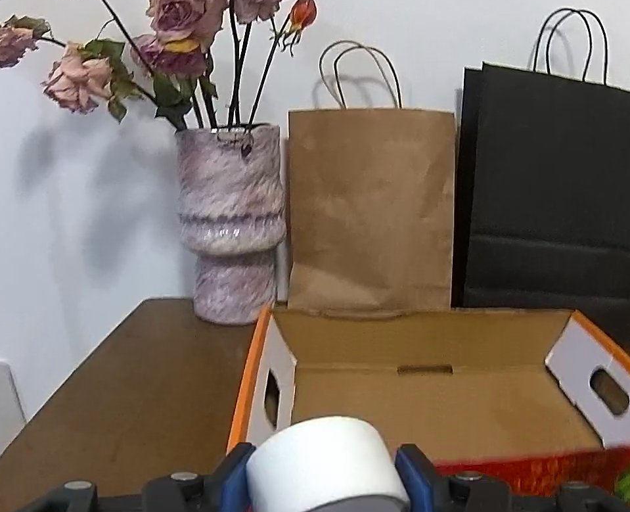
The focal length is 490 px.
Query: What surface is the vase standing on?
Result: A brown tabletop
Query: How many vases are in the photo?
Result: There is one vase.
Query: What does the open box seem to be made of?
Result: Cardboard
Query: In this picture, how far from the camera is the open cardboard box at (x=435, y=401)?
Result: 43.7 cm
Query: what's the real distance the spot at (x=562, y=190) to point (x=565, y=101)
Result: 10.7 cm
